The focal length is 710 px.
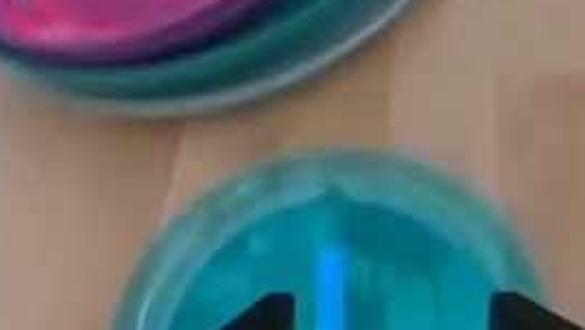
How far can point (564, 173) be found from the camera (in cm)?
27.1

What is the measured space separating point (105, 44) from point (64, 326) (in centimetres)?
11.6

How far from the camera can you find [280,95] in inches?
12.74

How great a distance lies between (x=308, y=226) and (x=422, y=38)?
0.347ft

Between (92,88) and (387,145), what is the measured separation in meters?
0.128

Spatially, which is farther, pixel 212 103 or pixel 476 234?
pixel 212 103

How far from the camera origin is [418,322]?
0.251m

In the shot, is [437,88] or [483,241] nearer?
[483,241]

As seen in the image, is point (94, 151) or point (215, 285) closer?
point (215, 285)

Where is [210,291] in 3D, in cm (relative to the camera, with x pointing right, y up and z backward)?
(-3.2, -5.0, -27.7)

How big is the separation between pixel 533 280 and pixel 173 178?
0.156 meters

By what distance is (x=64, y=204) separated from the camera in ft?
1.039

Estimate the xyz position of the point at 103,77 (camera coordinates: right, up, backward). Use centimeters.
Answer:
(-7.8, 3.6, -30.2)

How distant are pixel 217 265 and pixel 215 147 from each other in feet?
0.189

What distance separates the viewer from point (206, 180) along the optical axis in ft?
1.007

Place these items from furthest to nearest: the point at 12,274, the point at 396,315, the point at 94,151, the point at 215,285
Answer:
1. the point at 94,151
2. the point at 12,274
3. the point at 215,285
4. the point at 396,315

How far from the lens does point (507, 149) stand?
0.283 meters

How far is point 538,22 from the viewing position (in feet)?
1.032

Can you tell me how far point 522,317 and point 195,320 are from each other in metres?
0.194

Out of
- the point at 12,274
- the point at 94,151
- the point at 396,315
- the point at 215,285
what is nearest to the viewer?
the point at 396,315

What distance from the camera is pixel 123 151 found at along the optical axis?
32.5cm

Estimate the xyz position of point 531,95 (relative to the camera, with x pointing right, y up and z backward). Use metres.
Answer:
(0.101, 0.029, -0.295)

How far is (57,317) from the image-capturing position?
0.938 ft
